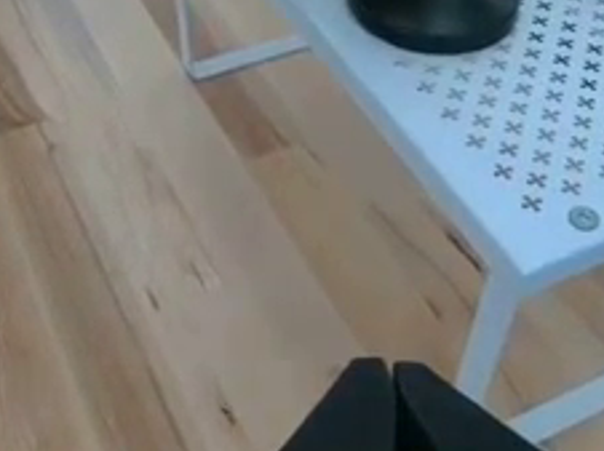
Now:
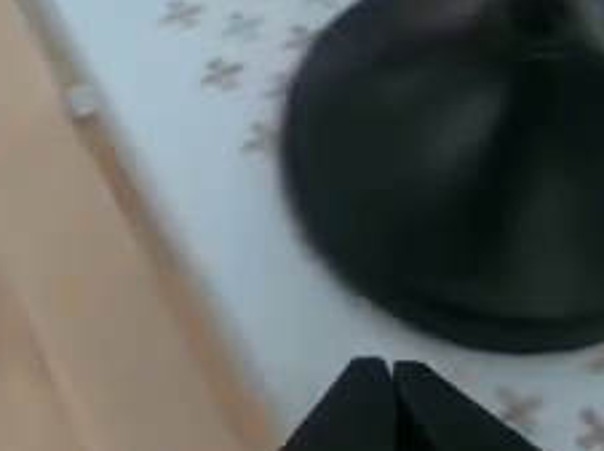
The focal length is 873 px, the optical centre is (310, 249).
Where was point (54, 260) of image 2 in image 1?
[183, 150]
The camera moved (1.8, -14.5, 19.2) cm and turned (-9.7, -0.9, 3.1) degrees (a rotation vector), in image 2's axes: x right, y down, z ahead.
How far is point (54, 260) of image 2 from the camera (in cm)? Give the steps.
In image 1: (183, 150)
Lens distortion: small
Without the rotation = (183, 150) rotated by (9.7, 0.9, -3.1) degrees = (184, 3)
Disparity in y = 3 - 260 = -257 px
Pixels from centre = 3 - 249 = -246 px
Depth = (focal length * move down - pixels from centre * move ahead) / disparity = (873 * (-14.5) - (-246) * 19.2) / (-257) = (-12658.5 - (-4723.2)) / (-257) = -7935.3 / (-257) = 30.9 cm
